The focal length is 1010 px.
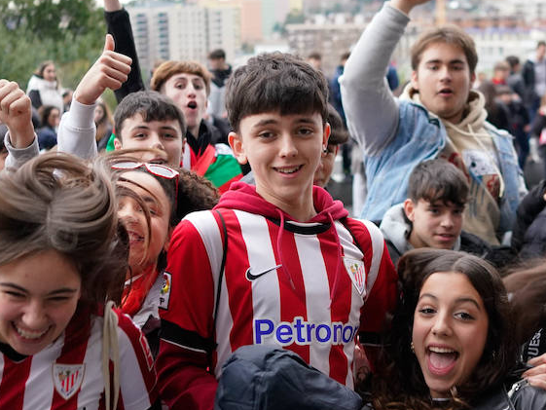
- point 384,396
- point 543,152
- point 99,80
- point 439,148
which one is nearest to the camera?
point 384,396

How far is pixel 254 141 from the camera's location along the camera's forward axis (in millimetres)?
2672

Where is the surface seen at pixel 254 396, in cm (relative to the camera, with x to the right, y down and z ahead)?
(-4, 40, 212)

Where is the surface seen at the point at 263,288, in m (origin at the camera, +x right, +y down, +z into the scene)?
(-0.02, 0.21, 2.55)

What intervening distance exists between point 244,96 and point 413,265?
2.11 feet

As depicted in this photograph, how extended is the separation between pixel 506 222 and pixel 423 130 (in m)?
0.78

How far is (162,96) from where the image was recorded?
4.49 meters

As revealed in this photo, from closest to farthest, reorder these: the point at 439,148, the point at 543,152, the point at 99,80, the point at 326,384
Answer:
1. the point at 326,384
2. the point at 99,80
3. the point at 439,148
4. the point at 543,152

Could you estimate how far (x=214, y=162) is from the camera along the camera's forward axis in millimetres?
5145

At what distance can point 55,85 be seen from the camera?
1515 centimetres

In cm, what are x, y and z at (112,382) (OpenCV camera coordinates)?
(-38, 42, 242)

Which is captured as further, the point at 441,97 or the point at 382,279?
the point at 441,97

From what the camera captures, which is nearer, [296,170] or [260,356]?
[260,356]

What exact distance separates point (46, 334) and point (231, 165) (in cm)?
280

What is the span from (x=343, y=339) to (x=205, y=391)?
0.40 metres

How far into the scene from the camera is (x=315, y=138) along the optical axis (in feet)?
8.79

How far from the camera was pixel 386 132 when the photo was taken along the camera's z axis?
14.4 ft

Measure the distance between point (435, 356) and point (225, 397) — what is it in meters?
0.63

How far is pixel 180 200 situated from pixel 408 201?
43.6 inches

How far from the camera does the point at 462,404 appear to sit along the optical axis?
2440 millimetres

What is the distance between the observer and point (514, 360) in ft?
8.47

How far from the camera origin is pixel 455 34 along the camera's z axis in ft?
14.7
